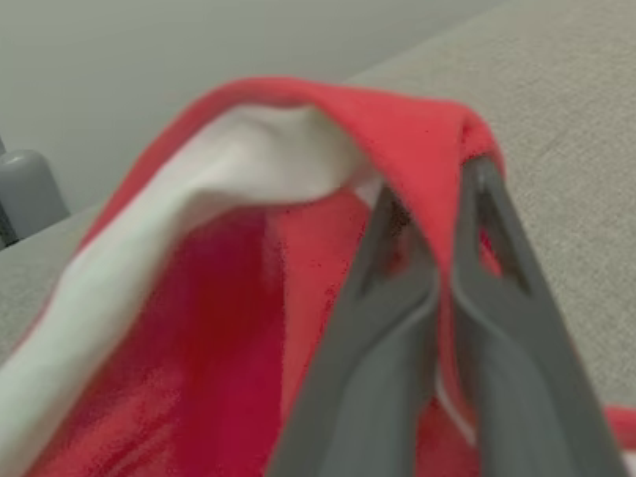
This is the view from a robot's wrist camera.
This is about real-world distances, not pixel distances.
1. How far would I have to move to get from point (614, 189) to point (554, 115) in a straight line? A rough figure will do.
about 6 cm
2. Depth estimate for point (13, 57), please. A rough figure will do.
about 58 cm
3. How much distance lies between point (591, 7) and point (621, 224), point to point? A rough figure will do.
about 22 cm
